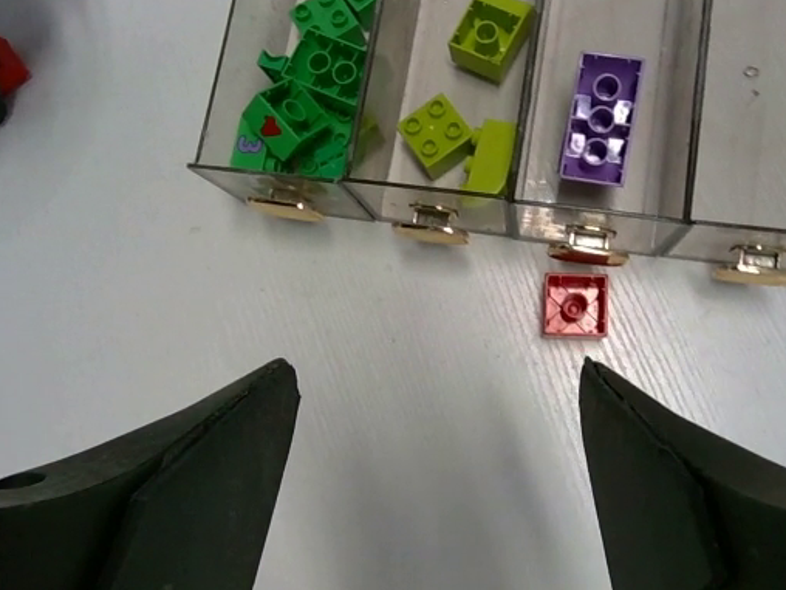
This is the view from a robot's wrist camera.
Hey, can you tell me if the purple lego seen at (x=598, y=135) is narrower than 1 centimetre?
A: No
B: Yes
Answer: A
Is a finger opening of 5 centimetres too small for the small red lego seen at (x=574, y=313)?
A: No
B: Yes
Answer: A
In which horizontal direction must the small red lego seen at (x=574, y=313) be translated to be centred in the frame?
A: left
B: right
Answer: A
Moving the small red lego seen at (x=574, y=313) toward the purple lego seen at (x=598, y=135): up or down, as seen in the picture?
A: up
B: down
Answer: A
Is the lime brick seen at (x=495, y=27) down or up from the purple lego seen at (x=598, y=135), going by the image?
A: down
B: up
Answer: B
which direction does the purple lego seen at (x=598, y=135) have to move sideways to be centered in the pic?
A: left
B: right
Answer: A
